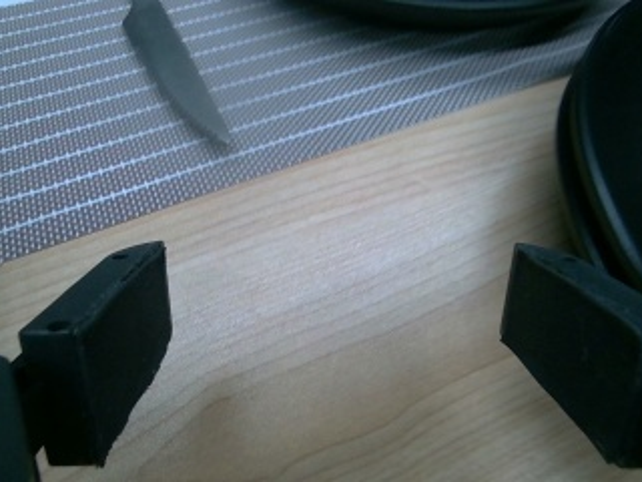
The estimated depth of the spot at 23,99 from the camera is 167 mm.
The picture puts the spot at 305,388 at a depth of 116 mm.
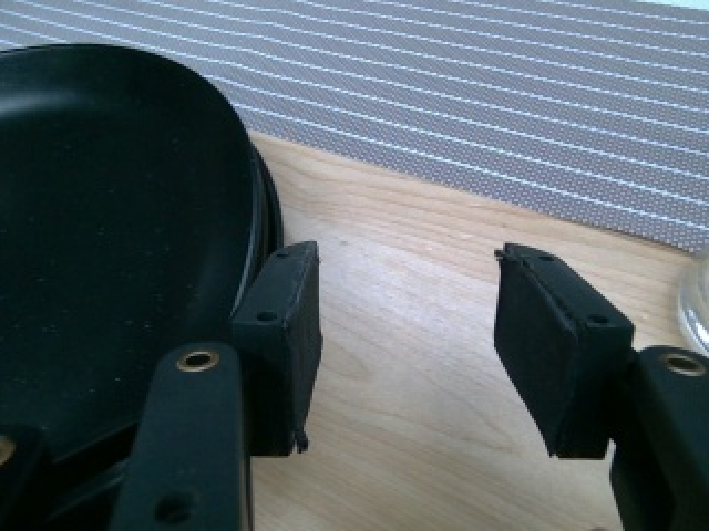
The estimated depth of the spot at 105,485 from the camera is 61 mm.
The picture puts the spot at 523,76 at a depth of 223 mm.
